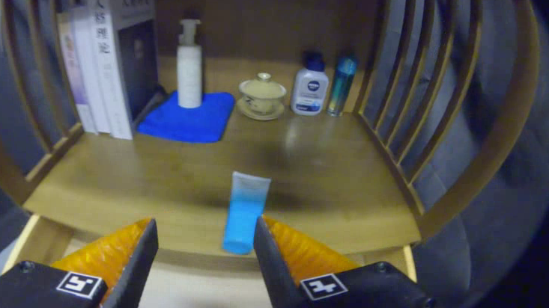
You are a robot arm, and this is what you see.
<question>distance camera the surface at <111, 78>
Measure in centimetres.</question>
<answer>25.5 centimetres, roughly.</answer>
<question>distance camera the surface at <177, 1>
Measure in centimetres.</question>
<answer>31.6 centimetres, roughly.</answer>
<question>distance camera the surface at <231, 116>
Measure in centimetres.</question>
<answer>43.7 centimetres, roughly.</answer>
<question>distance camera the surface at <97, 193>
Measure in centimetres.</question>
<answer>23.6 centimetres, roughly.</answer>
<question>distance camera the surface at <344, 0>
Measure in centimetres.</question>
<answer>34.7 centimetres, roughly.</answer>
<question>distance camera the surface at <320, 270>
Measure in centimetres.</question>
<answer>9.4 centimetres, roughly.</answer>
